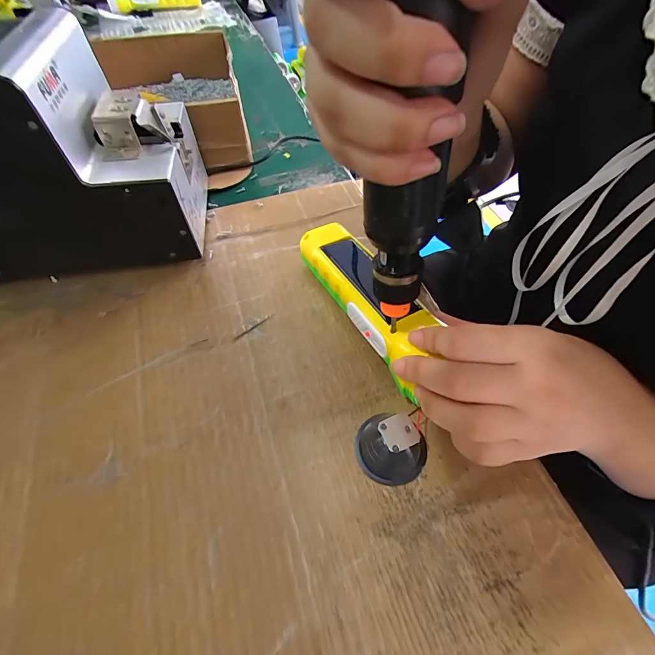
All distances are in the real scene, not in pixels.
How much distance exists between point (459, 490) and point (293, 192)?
12.37 inches

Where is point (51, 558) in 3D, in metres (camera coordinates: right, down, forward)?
(-0.146, 0.123, 0.195)

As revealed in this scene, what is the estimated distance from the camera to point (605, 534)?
0.876ft

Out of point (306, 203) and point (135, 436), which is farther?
point (306, 203)

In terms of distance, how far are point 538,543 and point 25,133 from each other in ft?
1.239

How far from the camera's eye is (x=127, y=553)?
0.196m

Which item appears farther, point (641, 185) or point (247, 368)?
point (247, 368)

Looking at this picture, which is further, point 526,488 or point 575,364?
point 526,488

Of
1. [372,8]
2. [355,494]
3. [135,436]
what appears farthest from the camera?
[135,436]

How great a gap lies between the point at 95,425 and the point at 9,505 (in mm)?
56

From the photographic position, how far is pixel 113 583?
0.615ft

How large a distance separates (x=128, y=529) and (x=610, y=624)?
0.253 m

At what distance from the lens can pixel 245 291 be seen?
30.1 cm

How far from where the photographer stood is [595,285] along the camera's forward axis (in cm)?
18.5

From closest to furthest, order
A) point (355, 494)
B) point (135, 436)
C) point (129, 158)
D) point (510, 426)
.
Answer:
point (510, 426)
point (355, 494)
point (135, 436)
point (129, 158)

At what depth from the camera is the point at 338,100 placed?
0.123 metres

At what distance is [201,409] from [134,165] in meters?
0.182

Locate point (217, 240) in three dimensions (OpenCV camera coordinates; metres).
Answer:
(-0.102, -0.080, 0.339)

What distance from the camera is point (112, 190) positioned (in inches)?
10.15

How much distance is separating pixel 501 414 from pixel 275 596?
0.145 m

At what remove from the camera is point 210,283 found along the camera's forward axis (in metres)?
0.307

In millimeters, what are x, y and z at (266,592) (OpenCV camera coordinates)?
(-31, 135, 182)

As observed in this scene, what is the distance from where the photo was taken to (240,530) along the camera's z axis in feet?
0.653
